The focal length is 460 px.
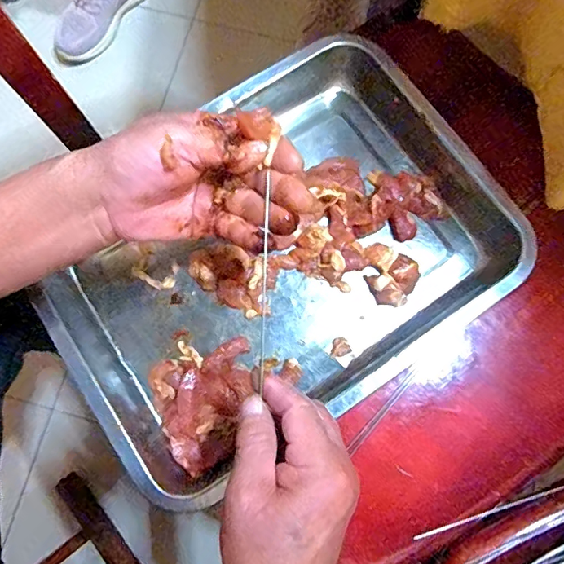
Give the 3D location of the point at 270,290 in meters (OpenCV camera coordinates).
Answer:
(-0.009, 0.007, 0.379)

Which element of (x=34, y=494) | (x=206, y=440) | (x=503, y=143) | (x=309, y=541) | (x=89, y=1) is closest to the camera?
(x=309, y=541)

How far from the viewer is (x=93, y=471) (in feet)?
2.483

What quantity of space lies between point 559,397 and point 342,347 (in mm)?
181

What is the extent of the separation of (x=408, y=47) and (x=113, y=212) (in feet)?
1.163

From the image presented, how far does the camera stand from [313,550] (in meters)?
0.230

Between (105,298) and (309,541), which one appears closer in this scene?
(309,541)

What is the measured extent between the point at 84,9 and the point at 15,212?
0.799 metres

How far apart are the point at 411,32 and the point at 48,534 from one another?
0.846m

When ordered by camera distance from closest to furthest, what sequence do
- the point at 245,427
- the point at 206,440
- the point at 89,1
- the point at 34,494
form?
1. the point at 245,427
2. the point at 206,440
3. the point at 34,494
4. the point at 89,1

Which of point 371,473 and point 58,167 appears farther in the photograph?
point 371,473

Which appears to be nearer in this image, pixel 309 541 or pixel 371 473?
pixel 309 541

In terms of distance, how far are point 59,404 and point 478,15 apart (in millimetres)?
799

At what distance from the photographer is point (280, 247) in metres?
0.386

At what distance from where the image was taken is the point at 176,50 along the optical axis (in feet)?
3.117

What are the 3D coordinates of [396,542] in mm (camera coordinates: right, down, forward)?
(87, 198, 352)

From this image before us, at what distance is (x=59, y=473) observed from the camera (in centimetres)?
74.8

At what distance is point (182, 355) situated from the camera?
37.1cm

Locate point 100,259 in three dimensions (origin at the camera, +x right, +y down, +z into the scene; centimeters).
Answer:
(-15.6, -1.9, 39.8)

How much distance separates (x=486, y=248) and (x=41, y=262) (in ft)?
1.102

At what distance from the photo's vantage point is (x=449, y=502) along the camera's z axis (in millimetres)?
355

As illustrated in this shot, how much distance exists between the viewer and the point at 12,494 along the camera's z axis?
0.740 m

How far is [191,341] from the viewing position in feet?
1.231
